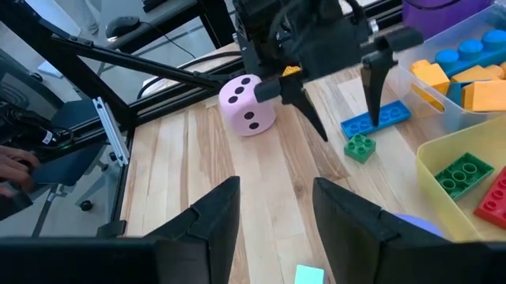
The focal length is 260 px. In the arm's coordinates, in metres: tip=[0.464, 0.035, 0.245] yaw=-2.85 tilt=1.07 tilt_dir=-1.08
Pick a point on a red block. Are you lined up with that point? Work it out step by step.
Red block: at (491, 210)
Spot straight below the gripper: below the image
Error right in the image ~ 0.174 m
Error up in the image ~ 0.063 m
Image right, in the arm's axes = (cos(yaw), sin(yaw)) = (cos(-2.85), sin(-2.85)) = (-0.958, -0.287)
Image up, in the arm's axes = (-sin(yaw), cos(yaw)) = (0.287, -0.958)
Move = error right * image right + error up * image up = 0.174 * (-0.958, -0.287) + 0.063 * (0.287, -0.958) = (-0.149, -0.110) m
New position = tip + move = (0.464, 0.035) + (-0.149, -0.110) = (0.315, -0.075) m
Length of the move = sqrt((-0.149)**2 + (-0.110)**2) = 0.185 m
Lined up (within 0.02 m)? 0.185 >= 0.02, so no
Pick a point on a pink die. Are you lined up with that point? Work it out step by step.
Pink die: at (250, 115)
Spot straight below the gripper: below the image
Error right in the image ~ -0.087 m
Error up in the image ~ 0.252 m
Image right, in the arm's axes = (cos(yaw), sin(yaw)) = (cos(-2.85), sin(-2.85)) = (-0.958, -0.287)
Image up, in the arm's axes = (-sin(yaw), cos(yaw)) = (0.287, -0.958)
Move = error right * image right + error up * image up = -0.087 * (-0.958, -0.287) + 0.252 * (0.287, -0.958) = (0.156, -0.216) m
New position = tip + move = (0.464, 0.035) + (0.156, -0.216) = (0.620, -0.181) m
Length of the move = sqrt(0.156**2 + (-0.216)**2) = 0.266 m
Lined up (within 0.02 m)? 0.266 >= 0.02, so no
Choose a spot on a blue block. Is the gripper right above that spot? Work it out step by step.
Blue block: at (394, 111)
Spot straight below the gripper: below the image
Error right in the image ~ 0.131 m
Error up in the image ~ 0.230 m
Image right, in the arm's axes = (cos(yaw), sin(yaw)) = (cos(-2.85), sin(-2.85)) = (-0.958, -0.287)
Image up, in the arm's axes = (-sin(yaw), cos(yaw)) = (0.287, -0.958)
Move = error right * image right + error up * image up = 0.131 * (-0.958, -0.287) + 0.230 * (0.287, -0.958) = (-0.059, -0.258) m
New position = tip + move = (0.464, 0.035) + (-0.059, -0.258) = (0.405, -0.223) m
Length of the move = sqrt((-0.059)**2 + (-0.258)**2) = 0.265 m
Lined up (within 0.02 m)? 0.265 >= 0.02, so no
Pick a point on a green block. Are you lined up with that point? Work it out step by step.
Green block: at (466, 173)
Spot straight below the gripper: below the image
Error right in the image ~ 0.171 m
Error up in the image ~ 0.107 m
Image right, in the arm's axes = (cos(yaw), sin(yaw)) = (cos(-2.85), sin(-2.85)) = (-0.958, -0.287)
Image up, in the arm's axes = (-sin(yaw), cos(yaw)) = (0.287, -0.958)
Move = error right * image right + error up * image up = 0.171 * (-0.958, -0.287) + 0.107 * (0.287, -0.958) = (-0.133, -0.152) m
New position = tip + move = (0.464, 0.035) + (-0.133, -0.152) = (0.331, -0.117) m
Length of the move = sqrt((-0.133)**2 + (-0.152)**2) = 0.202 m
Lined up (within 0.02 m)? 0.202 >= 0.02, so no
